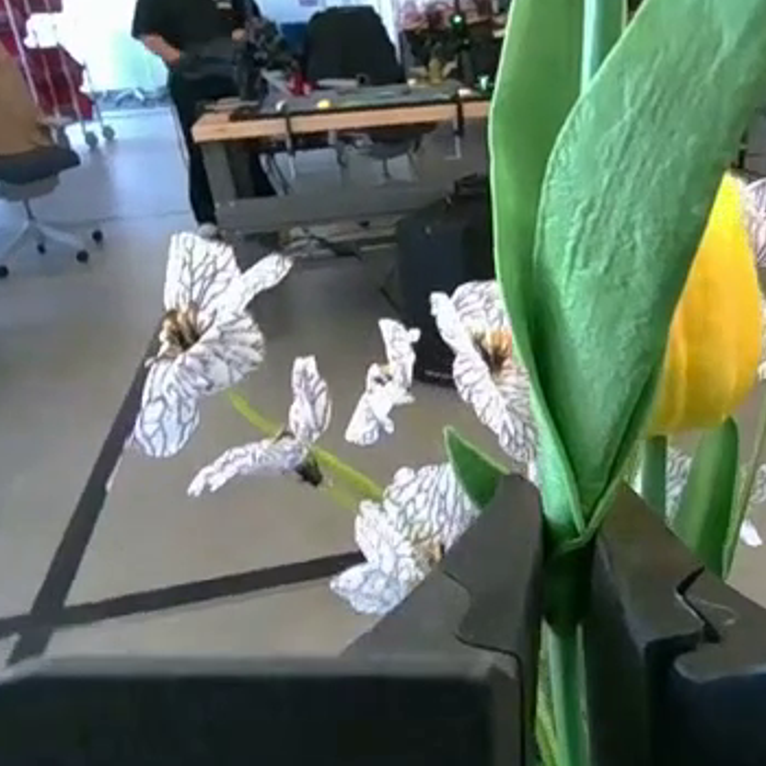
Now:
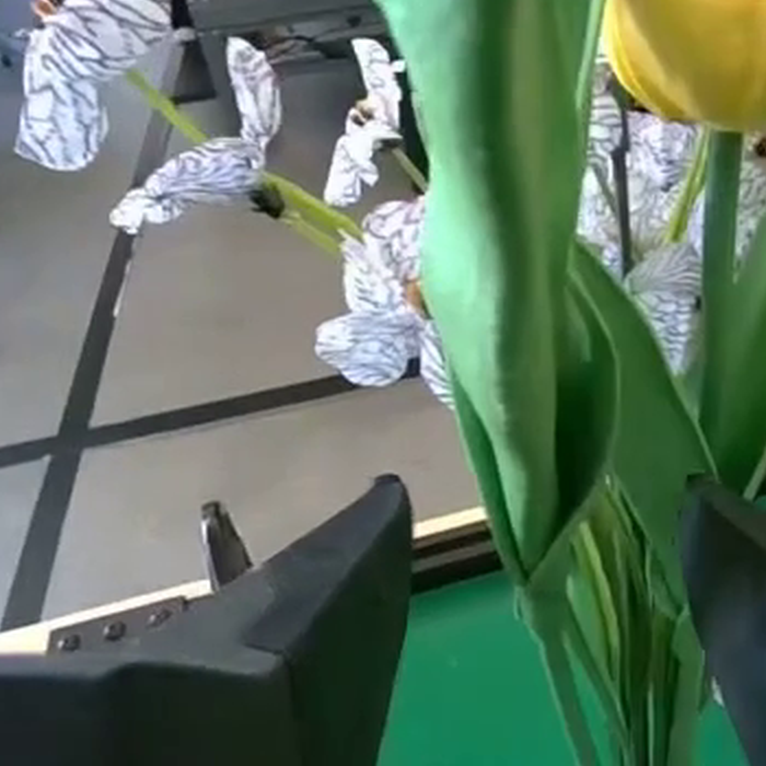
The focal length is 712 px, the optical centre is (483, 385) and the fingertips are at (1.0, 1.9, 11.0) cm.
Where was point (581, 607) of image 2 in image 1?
out of view
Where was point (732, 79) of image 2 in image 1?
[661, 413]
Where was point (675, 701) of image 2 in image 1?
out of view
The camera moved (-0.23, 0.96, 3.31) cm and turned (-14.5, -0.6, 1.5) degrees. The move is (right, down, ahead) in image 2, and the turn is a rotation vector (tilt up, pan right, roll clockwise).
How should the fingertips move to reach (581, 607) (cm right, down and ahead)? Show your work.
In image 1: out of view, so can't triangulate
Depth by eye ≈ 13.6 cm
Right of the camera = (x − centre x) × depth / focal length = (581 − 483) × 13.6 / 712 = 1.9 cm
Down from the camera = (y − centre y) × depth / focal length = (607 − 385) × 13.6 / 712 = 4.2 cm
Offset = (right, down, depth) − fingertips = (1.9, 4.2, 13.6) − (1.0, 1.9, 11.0) = (0.9, 2.3, 2.6) cm
Between the fingers? no
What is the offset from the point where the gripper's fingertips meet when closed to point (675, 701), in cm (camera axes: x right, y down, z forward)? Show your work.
In image 1: out of view, so can't triangulate
Depth by eye ≈ 14.0 cm
Right of the camera = (x − centre x) × depth / focal length = (675 − 483) × 14.0 / 712 = 3.8 cm
Down from the camera = (y − centre y) × depth / focal length = (701 − 385) × 14.0 / 712 = 6.2 cm
Offset = (right, down, depth) − fingertips = (3.8, 6.2, 14.0) − (1.0, 1.9, 11.0) = (2.8, 4.3, 3.0) cm
Between the fingers? no
